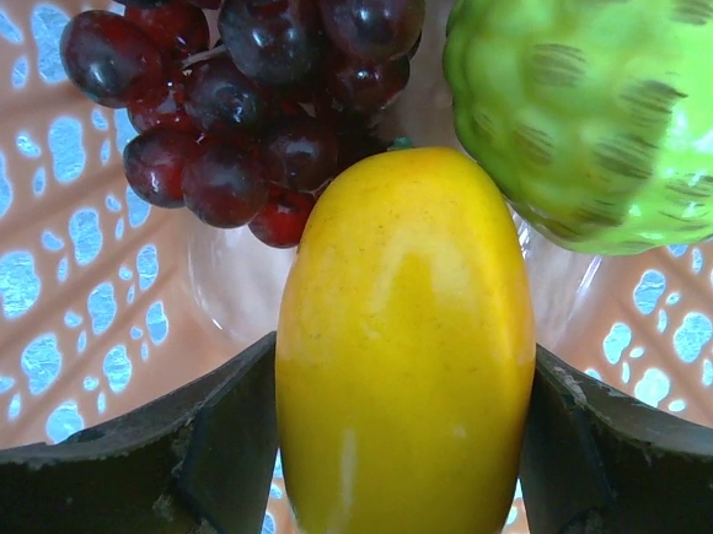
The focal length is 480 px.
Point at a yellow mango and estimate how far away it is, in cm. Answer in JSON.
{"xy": [406, 349], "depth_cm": 8.9}
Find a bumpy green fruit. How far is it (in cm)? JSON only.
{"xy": [618, 107], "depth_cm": 7.8}
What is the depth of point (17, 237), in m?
0.094
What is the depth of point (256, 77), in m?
0.090
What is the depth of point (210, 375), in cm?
10.6
